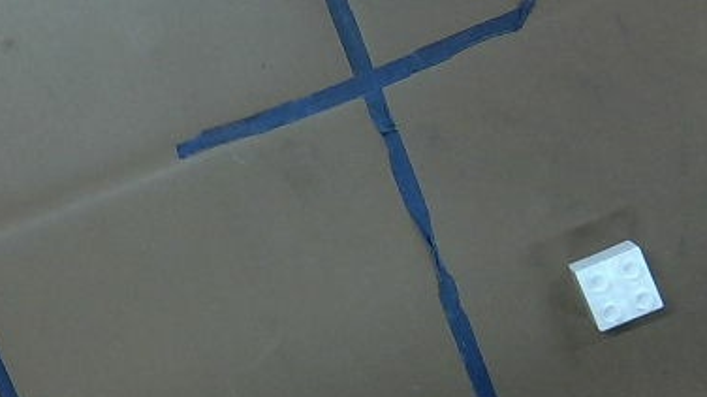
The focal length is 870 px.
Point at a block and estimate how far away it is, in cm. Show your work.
Position in the image: (613, 277)
Edge pixels: (602, 250), (631, 320)
Size in the image = √((631 − 602)² + (320 − 250)²) = 76 px
Actual size ≈ 3.6 cm
Depth = focal length × actual size ÷ size in the image = 870 × 3.6 ÷ 76 = 41.2 cm
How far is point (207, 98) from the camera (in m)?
0.435
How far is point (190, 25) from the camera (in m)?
0.430
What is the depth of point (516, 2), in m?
0.415
